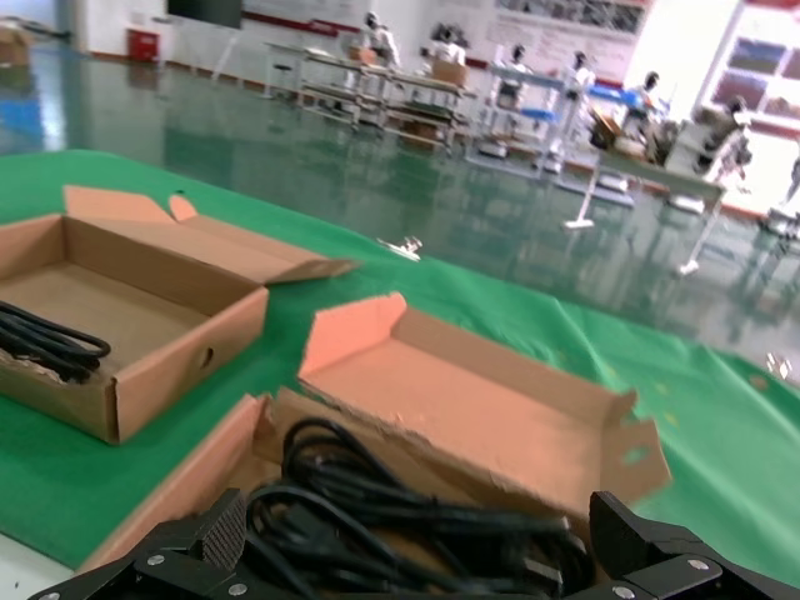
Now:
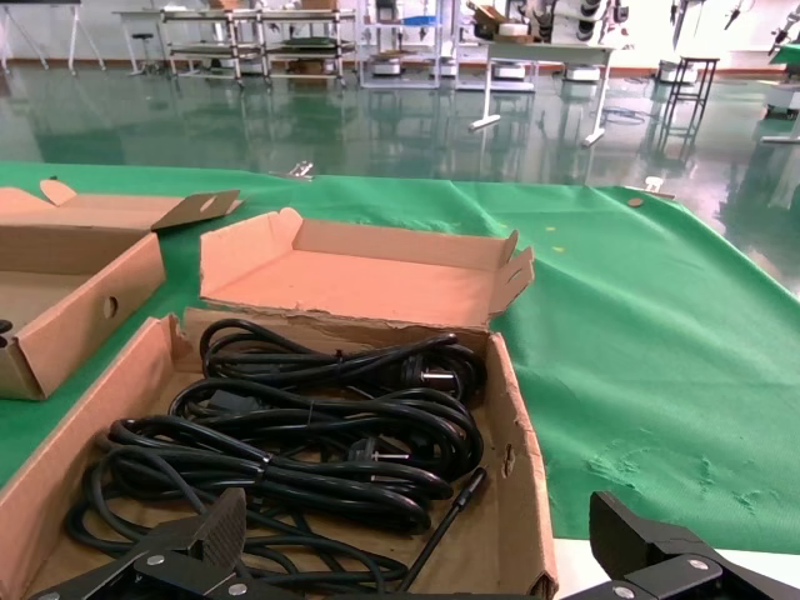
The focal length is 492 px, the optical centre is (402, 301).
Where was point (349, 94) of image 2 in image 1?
[451, 163]
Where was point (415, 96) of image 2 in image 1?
[513, 181]
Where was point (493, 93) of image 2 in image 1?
[592, 198]
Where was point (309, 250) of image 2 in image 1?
[406, 342]
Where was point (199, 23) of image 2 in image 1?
[335, 68]
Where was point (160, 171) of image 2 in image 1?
[275, 210]
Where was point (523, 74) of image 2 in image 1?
[625, 187]
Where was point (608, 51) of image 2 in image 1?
[721, 190]
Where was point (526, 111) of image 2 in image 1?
[620, 224]
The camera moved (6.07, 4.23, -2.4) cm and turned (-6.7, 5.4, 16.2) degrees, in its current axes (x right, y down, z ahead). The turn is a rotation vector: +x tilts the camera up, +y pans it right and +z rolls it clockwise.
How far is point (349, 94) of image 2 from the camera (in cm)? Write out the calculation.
Match in image 1: (451, 163)
Lens distortion: small
Corrected for the turn = (451, 163) rotated by (6.7, -5.4, -16.2) degrees = (356, 97)
Disparity in x = 356 - 349 = 7 px, too small to triangulate
Depth ~ 387.7 cm
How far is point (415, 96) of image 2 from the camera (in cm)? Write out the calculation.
Match in image 1: (513, 181)
Lens distortion: small
Corrected for the turn = (513, 181) rotated by (6.7, -5.4, -16.2) degrees = (422, 100)
Disparity in x = 422 - 415 = 7 px, too small to triangulate
Depth ~ 375.6 cm
